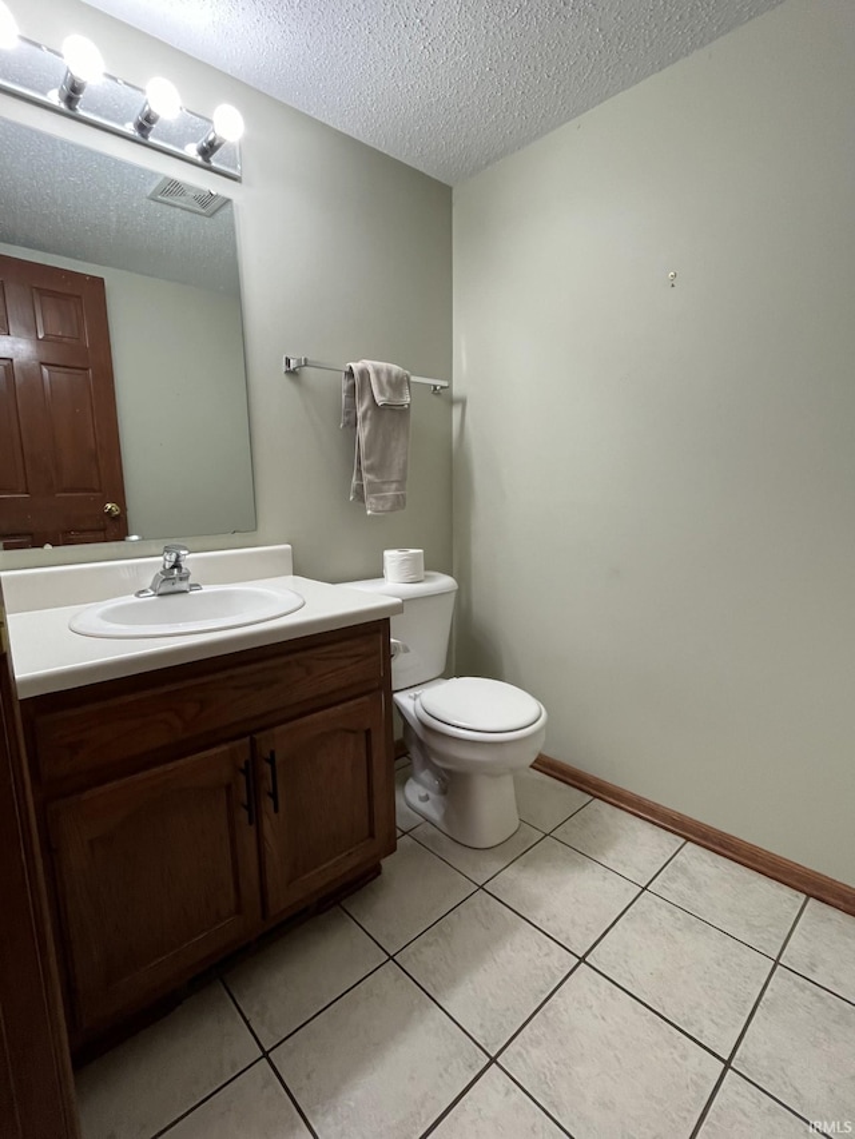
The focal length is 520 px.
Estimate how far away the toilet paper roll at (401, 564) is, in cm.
174.7
